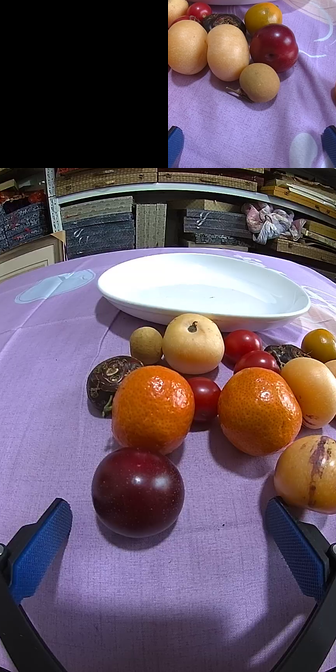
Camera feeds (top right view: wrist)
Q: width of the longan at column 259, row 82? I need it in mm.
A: approx. 29 mm
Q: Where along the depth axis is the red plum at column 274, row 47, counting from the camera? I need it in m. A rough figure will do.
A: approx. 0.12 m
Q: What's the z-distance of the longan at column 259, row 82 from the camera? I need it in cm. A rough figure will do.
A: approx. 11 cm
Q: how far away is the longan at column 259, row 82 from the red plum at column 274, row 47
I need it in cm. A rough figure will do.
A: approx. 3 cm
